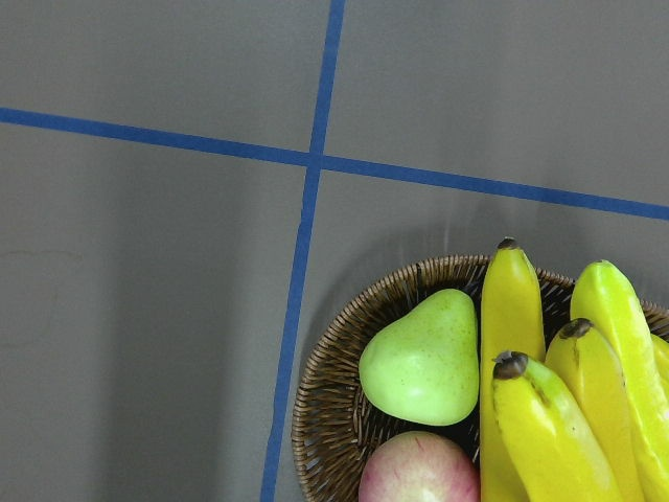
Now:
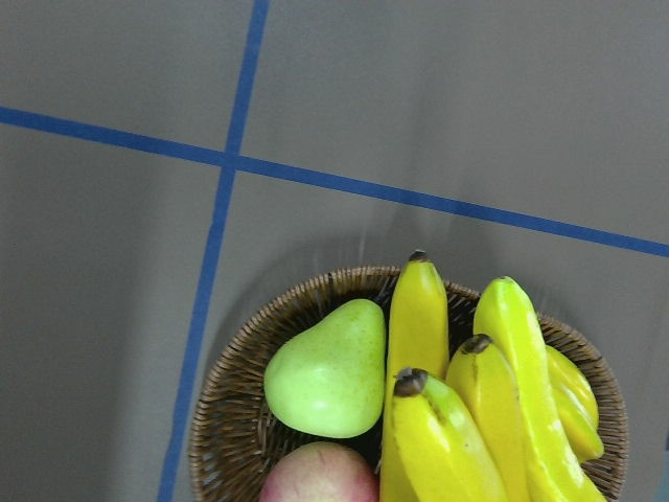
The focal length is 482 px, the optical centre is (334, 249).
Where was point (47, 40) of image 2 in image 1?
[148, 62]
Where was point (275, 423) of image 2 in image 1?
[370, 412]
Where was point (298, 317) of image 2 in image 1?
[388, 308]
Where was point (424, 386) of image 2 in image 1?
[526, 368]
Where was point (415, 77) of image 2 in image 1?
[493, 65]
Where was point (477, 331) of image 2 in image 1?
[575, 315]
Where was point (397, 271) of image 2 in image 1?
[486, 259]
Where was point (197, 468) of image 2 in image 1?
[300, 452]
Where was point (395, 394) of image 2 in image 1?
[495, 377]
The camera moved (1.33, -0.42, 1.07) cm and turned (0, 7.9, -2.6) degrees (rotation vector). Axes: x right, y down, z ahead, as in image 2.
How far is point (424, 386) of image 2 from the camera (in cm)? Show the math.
Same point in image 1: (526, 368)
Lens distortion: small
Without the rotation = (526, 368) rotated by (0, -7.9, 2.6) degrees = (447, 370)
Shift in x = 447 − 424 = 23 px
Pixels from centre = 447 − 334 = 113 px
Depth = (focal length × move right − pixels from centre × move ahead) / shift = (482 × 1.33 − 113 × 1.07) / 23 = (641.06 − 120.91) / 23 = 520.15 / 23 = 22.6 cm
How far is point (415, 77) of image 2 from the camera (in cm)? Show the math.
Same point in image 1: (493, 65)
Lens distortion: small
Without the rotation = (493, 65) rotated by (0, -7.9, 2.6) degrees = (430, 77)
Shift in x = 430 − 415 = 15 px
Pixels from centre = 430 − 334 = 96 px
Depth = (focal length × move right − pixels from centre × move ahead) / shift = (482 × 1.33 − 96 × 1.07) / 15 = (641.06 − 102.72) / 15 = 538.34 / 15 = 35.9 cm
